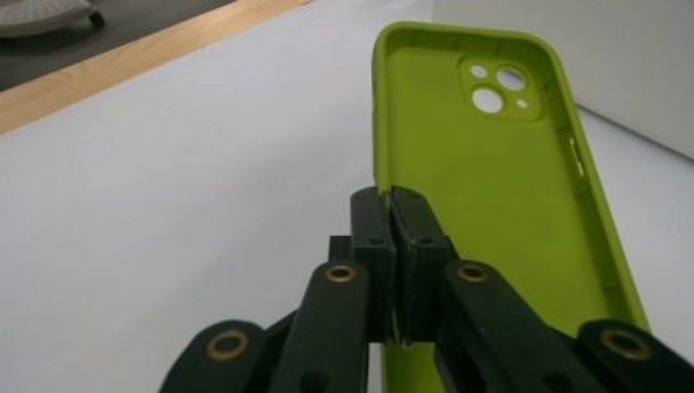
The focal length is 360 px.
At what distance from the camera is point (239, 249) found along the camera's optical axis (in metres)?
0.21

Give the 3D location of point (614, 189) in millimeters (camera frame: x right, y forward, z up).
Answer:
(175, 230, 5)

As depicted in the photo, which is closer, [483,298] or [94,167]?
[483,298]

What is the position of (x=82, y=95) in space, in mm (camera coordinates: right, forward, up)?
(-243, 323, 92)

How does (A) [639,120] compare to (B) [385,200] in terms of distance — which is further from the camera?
(A) [639,120]

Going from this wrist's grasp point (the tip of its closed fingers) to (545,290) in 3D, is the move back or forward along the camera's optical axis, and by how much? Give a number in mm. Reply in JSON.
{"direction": "back", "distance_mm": 18}

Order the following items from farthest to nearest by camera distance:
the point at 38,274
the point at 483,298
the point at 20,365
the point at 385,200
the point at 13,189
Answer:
the point at 13,189 → the point at 38,274 → the point at 20,365 → the point at 385,200 → the point at 483,298

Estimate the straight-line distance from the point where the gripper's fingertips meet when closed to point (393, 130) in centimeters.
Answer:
3.0

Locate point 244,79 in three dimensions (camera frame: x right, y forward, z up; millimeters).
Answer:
(-88, 302, 100)

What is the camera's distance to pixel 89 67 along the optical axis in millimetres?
350

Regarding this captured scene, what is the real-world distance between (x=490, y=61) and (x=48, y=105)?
0.37m

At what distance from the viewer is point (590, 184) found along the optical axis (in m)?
0.10

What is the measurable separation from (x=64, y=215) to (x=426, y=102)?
23.5 centimetres

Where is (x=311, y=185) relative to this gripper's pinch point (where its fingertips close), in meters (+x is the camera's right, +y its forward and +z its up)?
(-0.033, 0.122, 0.015)

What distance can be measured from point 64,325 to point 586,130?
35.4 centimetres

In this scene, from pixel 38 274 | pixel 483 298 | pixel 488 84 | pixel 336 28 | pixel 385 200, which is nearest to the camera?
pixel 483 298

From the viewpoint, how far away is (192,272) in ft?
0.66

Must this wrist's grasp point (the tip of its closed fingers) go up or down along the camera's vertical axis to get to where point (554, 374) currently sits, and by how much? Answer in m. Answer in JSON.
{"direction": "down", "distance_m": 0.016}

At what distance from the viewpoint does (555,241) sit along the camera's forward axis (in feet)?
0.33

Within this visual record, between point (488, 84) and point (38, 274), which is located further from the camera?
point (38, 274)

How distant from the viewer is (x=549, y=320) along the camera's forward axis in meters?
0.09

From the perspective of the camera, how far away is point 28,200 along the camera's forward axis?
0.761 feet

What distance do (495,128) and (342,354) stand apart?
0.10m

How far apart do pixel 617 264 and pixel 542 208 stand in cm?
2.3

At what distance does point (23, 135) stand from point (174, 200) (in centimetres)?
14.7

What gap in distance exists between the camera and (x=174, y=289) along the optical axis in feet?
0.64

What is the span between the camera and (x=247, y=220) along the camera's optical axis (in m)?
0.22
